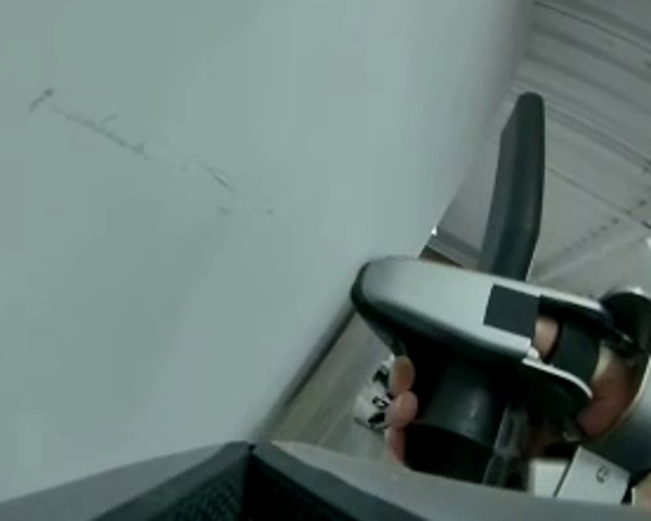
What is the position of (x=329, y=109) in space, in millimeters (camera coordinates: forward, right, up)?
(445, 9, 194)

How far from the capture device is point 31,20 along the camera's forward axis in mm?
128

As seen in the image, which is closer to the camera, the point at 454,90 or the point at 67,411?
the point at 67,411

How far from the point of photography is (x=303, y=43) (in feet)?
1.102

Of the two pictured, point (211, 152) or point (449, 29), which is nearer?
point (211, 152)

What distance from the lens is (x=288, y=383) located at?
977 mm

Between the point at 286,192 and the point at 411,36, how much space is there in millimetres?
361

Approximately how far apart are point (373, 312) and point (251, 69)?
0.251 m

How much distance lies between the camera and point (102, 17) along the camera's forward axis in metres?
0.162

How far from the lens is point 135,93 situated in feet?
0.687

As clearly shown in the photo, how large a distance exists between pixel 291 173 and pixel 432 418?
0.355 meters

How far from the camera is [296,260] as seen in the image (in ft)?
1.939

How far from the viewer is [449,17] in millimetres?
662

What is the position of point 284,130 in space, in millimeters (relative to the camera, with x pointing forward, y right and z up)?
(385, -43, 145)

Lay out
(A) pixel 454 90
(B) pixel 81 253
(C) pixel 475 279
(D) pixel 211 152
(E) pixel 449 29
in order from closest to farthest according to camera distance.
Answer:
(C) pixel 475 279
(B) pixel 81 253
(D) pixel 211 152
(E) pixel 449 29
(A) pixel 454 90

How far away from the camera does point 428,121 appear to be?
85.3 centimetres

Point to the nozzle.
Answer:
[517,187]

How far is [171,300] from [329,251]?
389 millimetres
